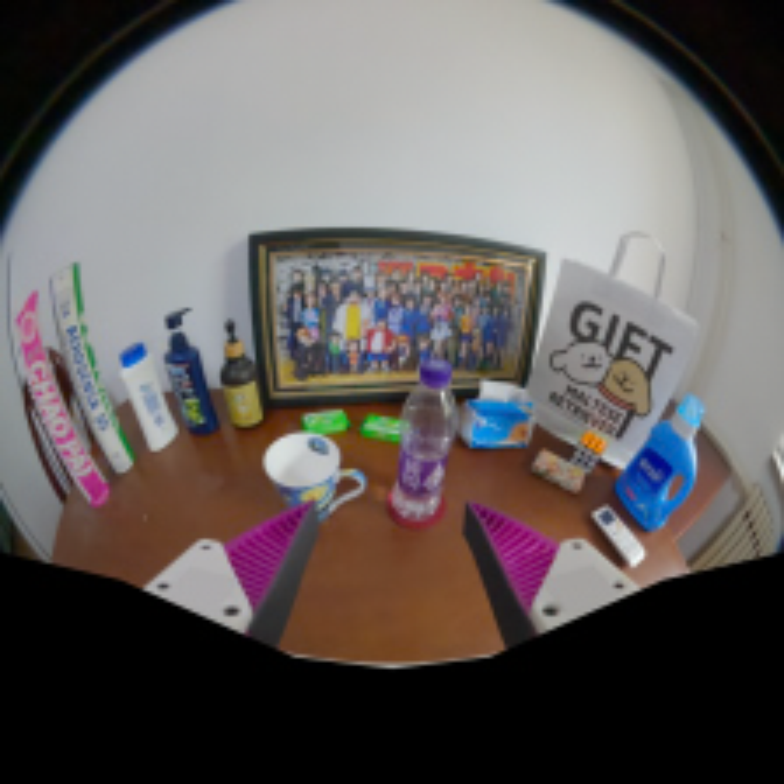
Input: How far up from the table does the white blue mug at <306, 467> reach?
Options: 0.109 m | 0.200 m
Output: 0.109 m
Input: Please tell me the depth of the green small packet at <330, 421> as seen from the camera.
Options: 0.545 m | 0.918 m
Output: 0.545 m
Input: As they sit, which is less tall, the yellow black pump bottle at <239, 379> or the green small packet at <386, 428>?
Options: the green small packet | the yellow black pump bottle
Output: the green small packet
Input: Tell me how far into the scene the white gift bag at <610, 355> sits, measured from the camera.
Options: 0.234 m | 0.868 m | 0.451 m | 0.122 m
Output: 0.451 m
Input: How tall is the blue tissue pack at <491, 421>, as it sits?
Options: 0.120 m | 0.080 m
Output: 0.080 m
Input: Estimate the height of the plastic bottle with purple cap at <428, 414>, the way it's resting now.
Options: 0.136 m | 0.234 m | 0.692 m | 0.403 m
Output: 0.234 m
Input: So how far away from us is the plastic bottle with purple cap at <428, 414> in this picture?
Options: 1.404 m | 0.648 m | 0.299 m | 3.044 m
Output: 0.299 m
